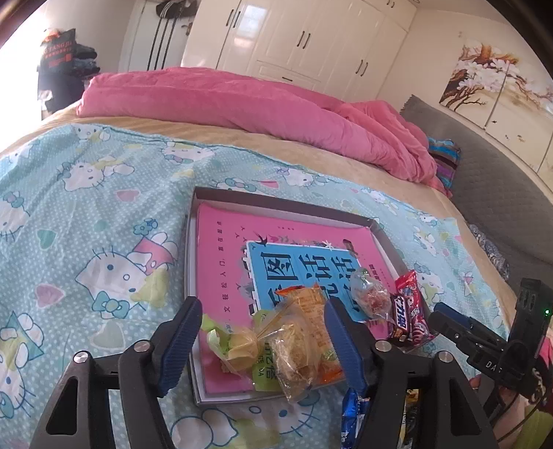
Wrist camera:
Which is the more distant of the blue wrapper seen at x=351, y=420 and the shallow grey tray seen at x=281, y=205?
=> The shallow grey tray.
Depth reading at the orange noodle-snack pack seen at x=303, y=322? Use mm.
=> ~157 mm.
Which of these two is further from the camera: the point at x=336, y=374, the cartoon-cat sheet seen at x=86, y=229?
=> The cartoon-cat sheet seen at x=86, y=229.
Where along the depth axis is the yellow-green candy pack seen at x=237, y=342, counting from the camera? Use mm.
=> ~139 mm.
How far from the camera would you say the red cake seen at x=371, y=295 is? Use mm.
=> ~233 mm.
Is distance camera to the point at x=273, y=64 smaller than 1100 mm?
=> No.
